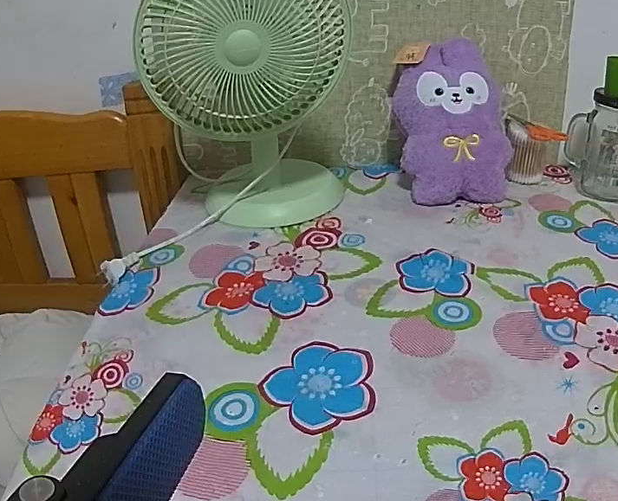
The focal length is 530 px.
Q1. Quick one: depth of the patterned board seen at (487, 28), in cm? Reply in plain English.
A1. In this image, the depth of the patterned board seen at (487, 28) is roughly 65.6 centimeters.

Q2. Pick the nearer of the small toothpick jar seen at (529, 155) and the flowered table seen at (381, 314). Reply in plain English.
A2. Of the small toothpick jar seen at (529, 155) and the flowered table seen at (381, 314), the shallower in depth is the flowered table.

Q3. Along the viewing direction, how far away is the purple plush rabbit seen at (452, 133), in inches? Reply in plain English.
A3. The camera is separated from the purple plush rabbit seen at (452, 133) by 23.9 inches.

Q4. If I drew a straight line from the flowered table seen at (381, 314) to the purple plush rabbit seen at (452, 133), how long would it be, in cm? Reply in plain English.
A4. The direct distance between the flowered table seen at (381, 314) and the purple plush rabbit seen at (452, 133) works out to 26.9 centimeters.

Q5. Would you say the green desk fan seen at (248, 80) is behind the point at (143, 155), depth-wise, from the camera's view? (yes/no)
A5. No.

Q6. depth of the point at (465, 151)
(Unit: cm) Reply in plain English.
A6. In camera coordinates, the point at (465, 151) has a depth of 60.5 centimeters.

